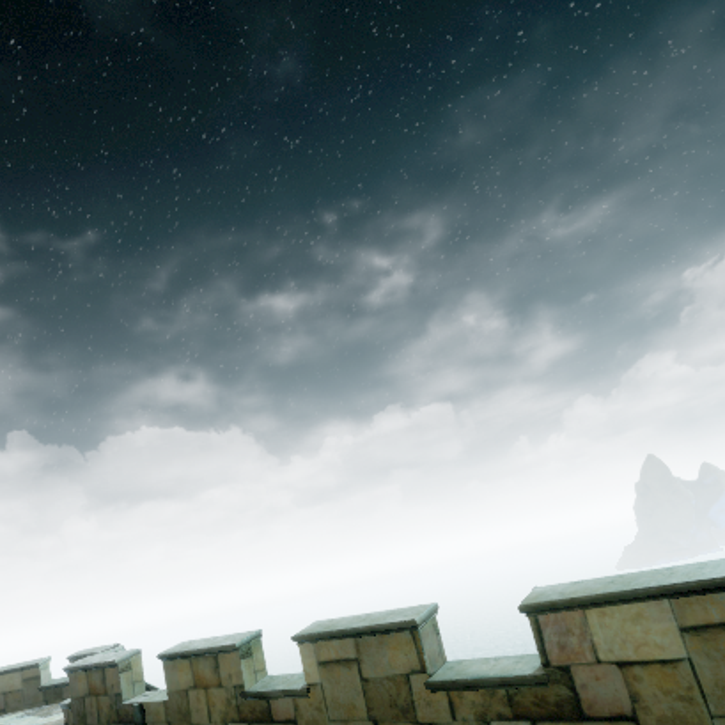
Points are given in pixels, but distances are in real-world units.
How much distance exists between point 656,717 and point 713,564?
1694 millimetres

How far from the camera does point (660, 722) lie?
5646 millimetres

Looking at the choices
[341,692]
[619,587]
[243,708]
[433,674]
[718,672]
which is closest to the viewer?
[718,672]

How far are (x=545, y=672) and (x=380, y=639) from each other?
89.9 inches

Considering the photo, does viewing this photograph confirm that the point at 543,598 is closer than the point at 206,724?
Yes

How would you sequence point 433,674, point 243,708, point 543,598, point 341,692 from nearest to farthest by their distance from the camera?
point 543,598
point 433,674
point 341,692
point 243,708

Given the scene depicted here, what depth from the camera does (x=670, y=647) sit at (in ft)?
18.8

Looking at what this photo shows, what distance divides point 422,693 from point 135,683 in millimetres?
7483

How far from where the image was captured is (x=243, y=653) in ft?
30.0

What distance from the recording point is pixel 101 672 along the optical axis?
1127 centimetres

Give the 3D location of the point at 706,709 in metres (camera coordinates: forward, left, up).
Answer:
(5.47, -3.39, -3.53)

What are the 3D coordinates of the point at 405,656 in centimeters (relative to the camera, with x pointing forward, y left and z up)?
(734, -57, -415)

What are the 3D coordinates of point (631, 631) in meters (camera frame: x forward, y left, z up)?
(5.96, -2.85, -2.98)

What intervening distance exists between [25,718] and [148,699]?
27.2 ft

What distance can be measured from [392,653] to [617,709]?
9.30 ft

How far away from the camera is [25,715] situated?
51.2 ft

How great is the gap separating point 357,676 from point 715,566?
4.78 meters

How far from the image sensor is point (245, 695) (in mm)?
8738

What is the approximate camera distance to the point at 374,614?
8214 mm

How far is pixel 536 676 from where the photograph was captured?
20.7ft

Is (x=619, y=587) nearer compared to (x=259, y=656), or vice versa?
(x=619, y=587)

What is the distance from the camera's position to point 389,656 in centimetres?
747

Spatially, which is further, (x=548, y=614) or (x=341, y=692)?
(x=341, y=692)
